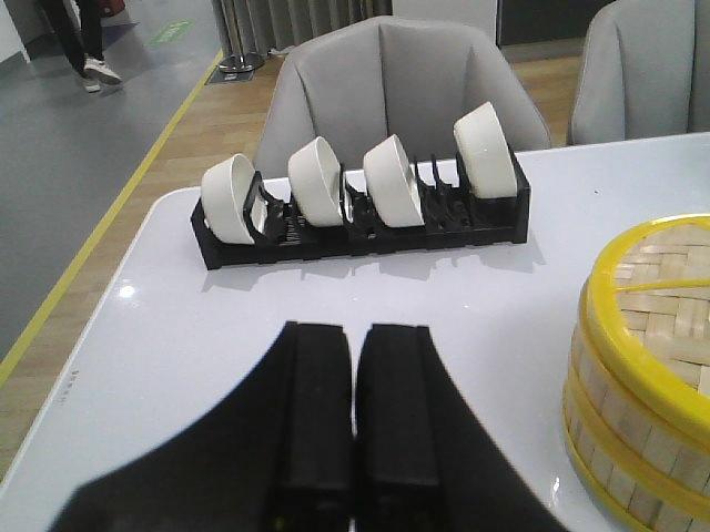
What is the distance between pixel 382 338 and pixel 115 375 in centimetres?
53.2

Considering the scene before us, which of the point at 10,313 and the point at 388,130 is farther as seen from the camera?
the point at 10,313

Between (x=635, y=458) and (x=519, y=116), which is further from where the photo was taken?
(x=519, y=116)

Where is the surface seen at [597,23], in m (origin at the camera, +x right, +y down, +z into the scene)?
(0.413, -0.373, 0.939)

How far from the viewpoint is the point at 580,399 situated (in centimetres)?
39.6

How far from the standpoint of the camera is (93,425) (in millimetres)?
515

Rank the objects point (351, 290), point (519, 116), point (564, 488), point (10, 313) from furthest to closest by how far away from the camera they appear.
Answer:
point (10, 313)
point (519, 116)
point (351, 290)
point (564, 488)

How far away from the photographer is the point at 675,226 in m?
0.418

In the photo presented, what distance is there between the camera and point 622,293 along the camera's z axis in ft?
1.201

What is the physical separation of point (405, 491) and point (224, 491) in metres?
0.023

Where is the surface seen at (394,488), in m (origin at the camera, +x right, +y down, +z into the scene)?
(0.005, 0.032, 0.072)

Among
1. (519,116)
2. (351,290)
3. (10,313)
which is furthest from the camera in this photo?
(10,313)

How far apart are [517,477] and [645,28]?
1054 mm

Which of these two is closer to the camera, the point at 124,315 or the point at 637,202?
the point at 124,315

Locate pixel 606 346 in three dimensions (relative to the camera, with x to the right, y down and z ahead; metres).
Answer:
(0.157, 0.066, 0.345)

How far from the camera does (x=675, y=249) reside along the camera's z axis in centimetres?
38.8

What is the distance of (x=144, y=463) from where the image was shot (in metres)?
0.069

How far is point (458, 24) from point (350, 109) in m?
0.231

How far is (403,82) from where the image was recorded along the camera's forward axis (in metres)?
0.942

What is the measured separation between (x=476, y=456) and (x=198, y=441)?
3.9 cm

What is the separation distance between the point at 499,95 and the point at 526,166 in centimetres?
14.6

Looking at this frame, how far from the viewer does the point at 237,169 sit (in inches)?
26.67

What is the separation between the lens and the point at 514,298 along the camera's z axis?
0.588 m
